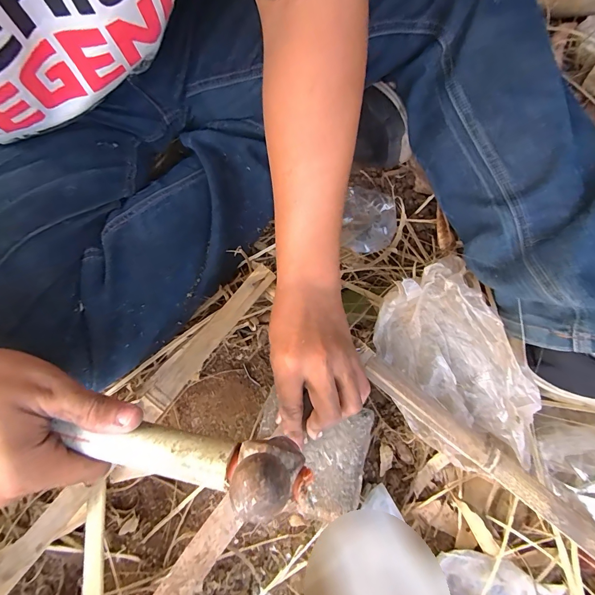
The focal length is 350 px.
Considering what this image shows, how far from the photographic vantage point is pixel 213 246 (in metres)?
0.381

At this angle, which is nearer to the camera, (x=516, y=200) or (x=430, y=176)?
(x=516, y=200)

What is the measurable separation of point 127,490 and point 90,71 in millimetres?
370

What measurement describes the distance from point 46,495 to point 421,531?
1.214 feet

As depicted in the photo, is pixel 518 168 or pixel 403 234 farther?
pixel 403 234

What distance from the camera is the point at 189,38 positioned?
1.195 ft

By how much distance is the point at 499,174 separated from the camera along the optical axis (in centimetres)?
32.9

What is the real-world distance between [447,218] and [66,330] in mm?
403

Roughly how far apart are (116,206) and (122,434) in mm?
241

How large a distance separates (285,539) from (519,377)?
26.6cm

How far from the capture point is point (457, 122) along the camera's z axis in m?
0.331

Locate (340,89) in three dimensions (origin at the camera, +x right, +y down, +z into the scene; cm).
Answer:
(3.0, -14.4, 24.0)

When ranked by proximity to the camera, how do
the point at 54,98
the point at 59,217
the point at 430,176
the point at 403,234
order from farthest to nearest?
1. the point at 403,234
2. the point at 430,176
3. the point at 59,217
4. the point at 54,98

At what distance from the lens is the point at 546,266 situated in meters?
0.313

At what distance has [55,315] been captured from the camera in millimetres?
271

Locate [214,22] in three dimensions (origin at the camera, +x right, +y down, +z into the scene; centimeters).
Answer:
(-8.6, -28.5, 35.8)

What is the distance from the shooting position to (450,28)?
311mm

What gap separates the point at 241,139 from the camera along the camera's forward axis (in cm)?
40.9

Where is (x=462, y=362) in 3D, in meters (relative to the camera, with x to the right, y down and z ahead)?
(0.169, 0.066, 0.354)

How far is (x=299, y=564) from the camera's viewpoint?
32.4 cm

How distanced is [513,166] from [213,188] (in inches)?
11.85

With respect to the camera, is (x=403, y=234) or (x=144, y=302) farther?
(x=403, y=234)

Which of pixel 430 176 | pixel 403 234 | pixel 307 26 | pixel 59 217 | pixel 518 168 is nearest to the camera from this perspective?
pixel 307 26
